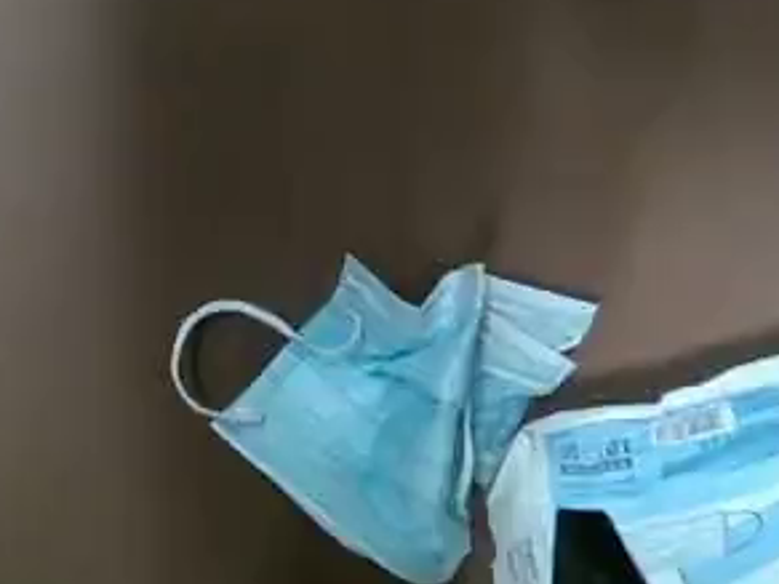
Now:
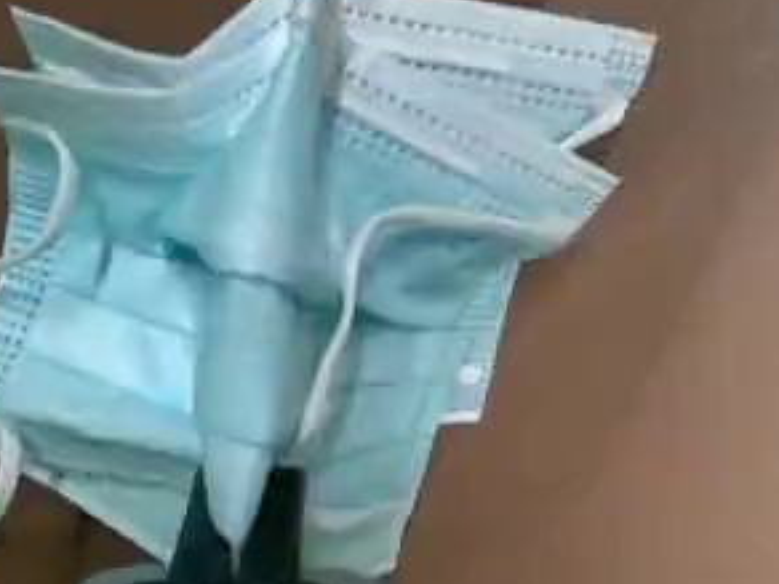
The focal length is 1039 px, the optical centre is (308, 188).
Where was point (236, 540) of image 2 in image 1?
on the gripper
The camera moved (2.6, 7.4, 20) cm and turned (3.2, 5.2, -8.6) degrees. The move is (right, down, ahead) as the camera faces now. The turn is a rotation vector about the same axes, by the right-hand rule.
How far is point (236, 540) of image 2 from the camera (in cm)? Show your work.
In image 1: it moves with the camera, so can't triangulate
Depth by eye ≈ 13.1 cm
